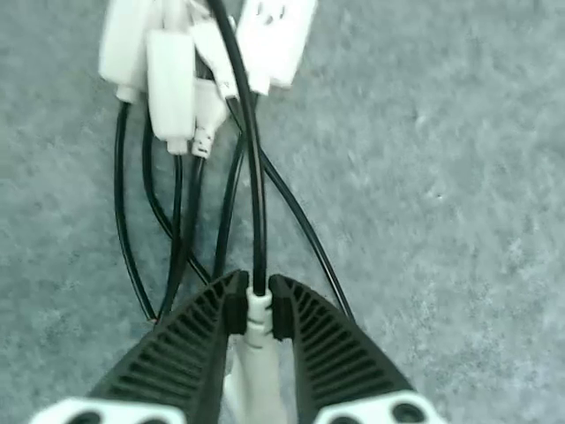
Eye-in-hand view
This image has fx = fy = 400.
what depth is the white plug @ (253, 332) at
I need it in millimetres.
Around 124 millimeters.
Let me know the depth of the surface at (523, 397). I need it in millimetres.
171 millimeters from the camera.
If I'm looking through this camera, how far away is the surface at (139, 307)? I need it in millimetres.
Estimated at 219 millimeters.
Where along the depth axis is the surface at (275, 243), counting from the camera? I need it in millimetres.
200 millimeters or so.
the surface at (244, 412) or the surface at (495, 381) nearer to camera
The closer one is the surface at (244, 412).
